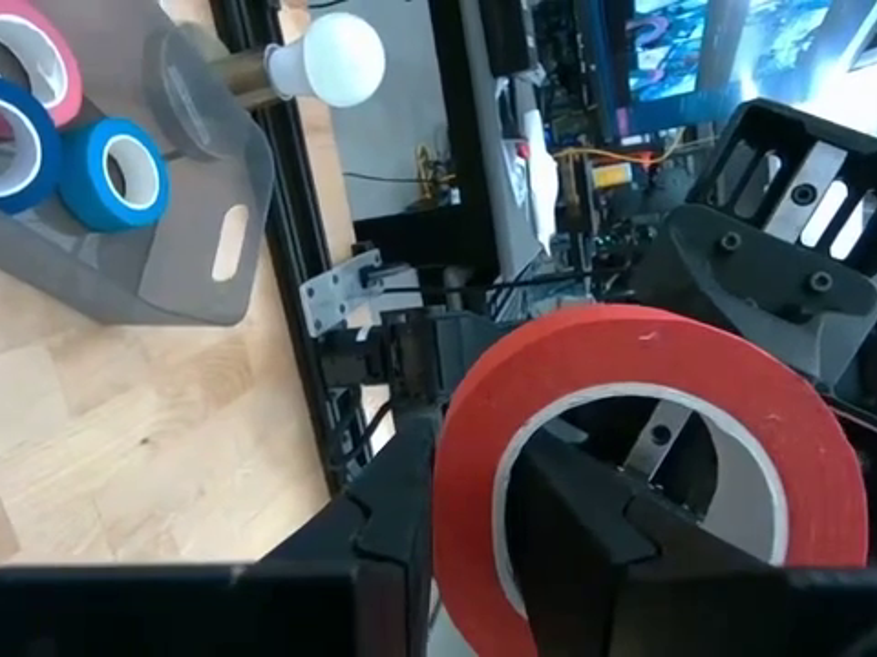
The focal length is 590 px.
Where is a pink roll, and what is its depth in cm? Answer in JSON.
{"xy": [50, 66], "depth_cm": 29.8}
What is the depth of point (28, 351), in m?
0.302
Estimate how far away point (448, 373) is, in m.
0.506
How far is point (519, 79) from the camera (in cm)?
88.2
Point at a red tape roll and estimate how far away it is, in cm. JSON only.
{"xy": [594, 345], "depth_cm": 8.6}
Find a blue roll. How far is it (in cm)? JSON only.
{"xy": [110, 210], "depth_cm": 32.5}
